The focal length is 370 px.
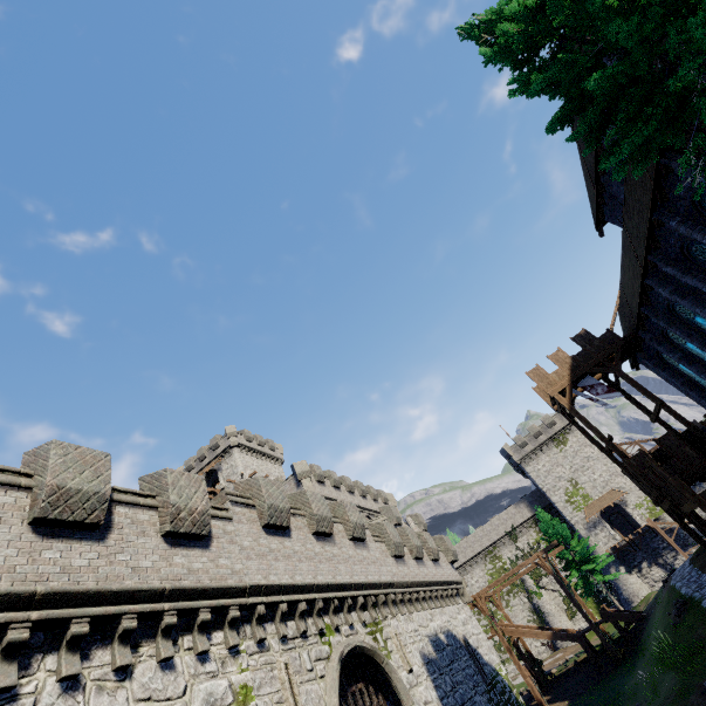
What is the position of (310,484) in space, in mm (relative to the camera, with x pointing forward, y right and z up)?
(34983, -4043, -12390)

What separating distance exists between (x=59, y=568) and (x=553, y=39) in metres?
18.2

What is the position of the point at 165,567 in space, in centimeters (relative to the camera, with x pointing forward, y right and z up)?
(901, -460, -526)

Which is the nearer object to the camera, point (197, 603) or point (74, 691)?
point (74, 691)

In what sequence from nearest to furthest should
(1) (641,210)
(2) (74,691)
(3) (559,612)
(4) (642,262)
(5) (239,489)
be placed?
(2) (74,691) → (5) (239,489) → (1) (641,210) → (4) (642,262) → (3) (559,612)

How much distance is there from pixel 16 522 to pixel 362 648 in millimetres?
11880

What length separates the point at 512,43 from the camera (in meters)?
12.3

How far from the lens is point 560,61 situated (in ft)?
34.2

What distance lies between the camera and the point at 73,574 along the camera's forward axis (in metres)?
7.30

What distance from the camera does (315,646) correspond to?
1188 cm

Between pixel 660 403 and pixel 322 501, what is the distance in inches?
823

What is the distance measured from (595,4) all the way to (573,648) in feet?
190

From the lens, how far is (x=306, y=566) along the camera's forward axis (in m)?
13.5

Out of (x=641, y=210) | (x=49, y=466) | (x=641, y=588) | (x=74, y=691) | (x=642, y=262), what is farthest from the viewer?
(x=641, y=588)

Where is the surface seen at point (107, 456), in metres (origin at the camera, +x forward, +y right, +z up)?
(9.17, -6.14, -2.58)

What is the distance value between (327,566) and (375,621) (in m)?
3.62

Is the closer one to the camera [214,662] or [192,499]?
[214,662]

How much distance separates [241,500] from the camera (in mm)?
12903

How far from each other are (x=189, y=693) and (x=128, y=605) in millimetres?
2383

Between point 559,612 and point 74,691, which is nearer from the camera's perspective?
point 74,691

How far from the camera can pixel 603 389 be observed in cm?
2549

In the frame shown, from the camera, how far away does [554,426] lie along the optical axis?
56020mm

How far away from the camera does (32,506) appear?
24.4 ft
